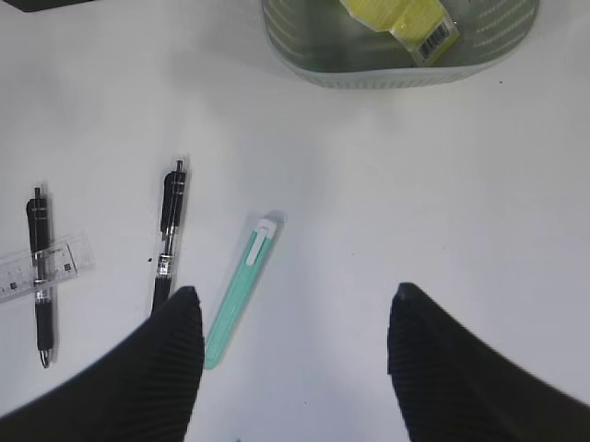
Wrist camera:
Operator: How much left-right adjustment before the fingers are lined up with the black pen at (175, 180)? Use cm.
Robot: left 8.5 cm
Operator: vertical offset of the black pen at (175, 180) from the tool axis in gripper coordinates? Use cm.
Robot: down 5.4 cm
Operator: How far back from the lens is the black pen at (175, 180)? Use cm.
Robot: 34.9 cm
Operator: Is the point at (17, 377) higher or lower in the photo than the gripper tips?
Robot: lower
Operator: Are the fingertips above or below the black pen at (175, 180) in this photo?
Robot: below
